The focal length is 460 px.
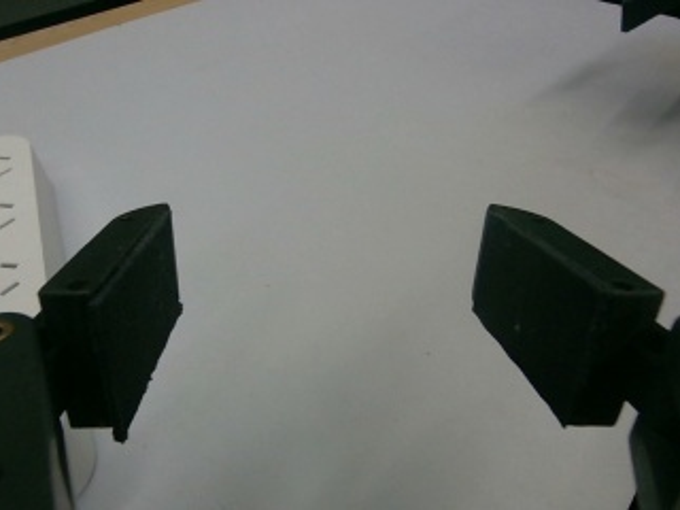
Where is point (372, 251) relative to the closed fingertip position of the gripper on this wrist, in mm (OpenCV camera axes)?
(18, -4, 136)

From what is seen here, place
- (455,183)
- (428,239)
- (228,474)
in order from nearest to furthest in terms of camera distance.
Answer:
(228,474), (428,239), (455,183)

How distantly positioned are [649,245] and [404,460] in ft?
0.613

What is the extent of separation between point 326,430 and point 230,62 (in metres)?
0.330

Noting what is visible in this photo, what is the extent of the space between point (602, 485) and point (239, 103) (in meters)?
0.314

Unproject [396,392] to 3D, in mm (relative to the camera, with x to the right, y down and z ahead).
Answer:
(23, 57, 193)

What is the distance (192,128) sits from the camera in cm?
31.9

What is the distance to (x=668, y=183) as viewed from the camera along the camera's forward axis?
0.304 metres

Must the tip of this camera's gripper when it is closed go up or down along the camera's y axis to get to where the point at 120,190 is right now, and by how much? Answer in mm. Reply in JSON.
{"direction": "up", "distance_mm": 42}

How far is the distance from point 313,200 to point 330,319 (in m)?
0.085

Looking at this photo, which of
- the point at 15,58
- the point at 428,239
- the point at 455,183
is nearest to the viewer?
the point at 428,239

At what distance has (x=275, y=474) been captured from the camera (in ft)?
0.546

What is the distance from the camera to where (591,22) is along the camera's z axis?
48.6 centimetres

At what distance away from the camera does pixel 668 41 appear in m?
0.459

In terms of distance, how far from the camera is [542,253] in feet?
0.296

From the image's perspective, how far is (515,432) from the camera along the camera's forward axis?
0.185 metres

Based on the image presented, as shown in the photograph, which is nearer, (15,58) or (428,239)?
(428,239)

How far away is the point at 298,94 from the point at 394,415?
0.862ft

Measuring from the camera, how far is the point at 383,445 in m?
0.178

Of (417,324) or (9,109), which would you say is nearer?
(417,324)

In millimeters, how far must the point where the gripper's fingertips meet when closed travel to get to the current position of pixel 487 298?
35

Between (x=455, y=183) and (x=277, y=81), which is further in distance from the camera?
(x=277, y=81)

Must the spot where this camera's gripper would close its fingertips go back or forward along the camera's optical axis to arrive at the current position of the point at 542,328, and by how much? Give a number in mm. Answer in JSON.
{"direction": "back", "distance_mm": 21}

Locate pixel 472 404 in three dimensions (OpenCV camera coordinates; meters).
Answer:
(0.053, 0.061, 0.192)

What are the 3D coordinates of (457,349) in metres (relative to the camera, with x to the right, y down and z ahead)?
(0.051, 0.042, 0.209)

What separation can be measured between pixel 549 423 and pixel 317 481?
0.094 meters

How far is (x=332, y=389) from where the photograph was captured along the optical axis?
19.1cm
